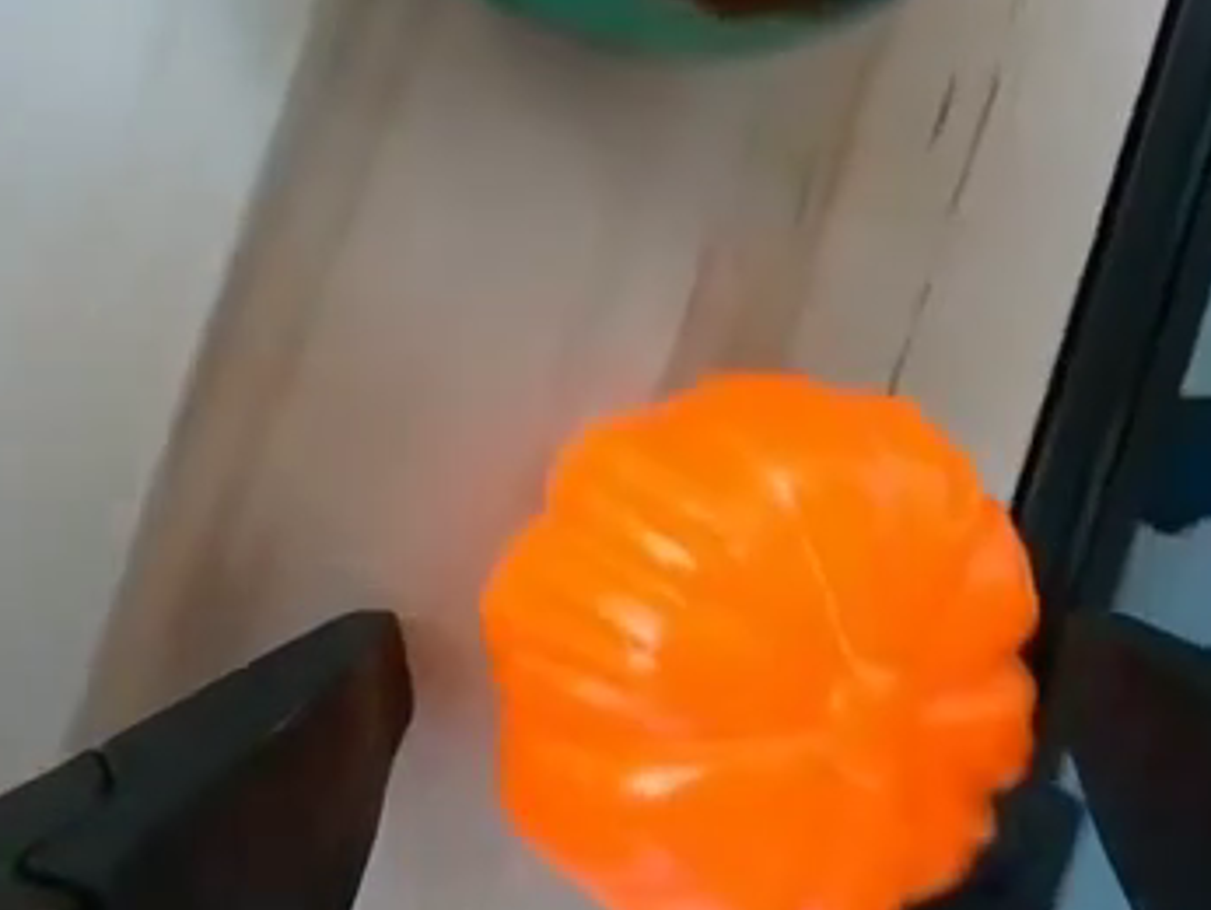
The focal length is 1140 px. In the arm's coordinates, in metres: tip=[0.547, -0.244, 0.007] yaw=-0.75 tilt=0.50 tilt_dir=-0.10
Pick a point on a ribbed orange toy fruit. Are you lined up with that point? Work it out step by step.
Ribbed orange toy fruit: pixel (761, 596)
Spot straight below the gripper: (754, 667)
Offset right in the image ≈ -0.008 m
Offset up in the image ≈ 0.010 m
Image right, in the arm's axes = (cos(yaw), sin(yaw)) = (cos(-0.75), sin(-0.75)) = (0.732, -0.682)
Image up, in the arm's axes = (-sin(yaw), cos(yaw)) = (0.682, 0.732)
Move = offset right × image right + offset up × image up = -0.008 × (0.732, -0.682) + 0.010 × (0.682, 0.732) = (0.001, 0.013) m
New position = tip + move = (0.547, -0.244) + (0.001, 0.013) = (0.548, -0.231) m
Length of the move = √(0.001² + 0.013²) = 0.013 m
Lined up (within 0.02 m)? 0.013 < 0.02, so yes
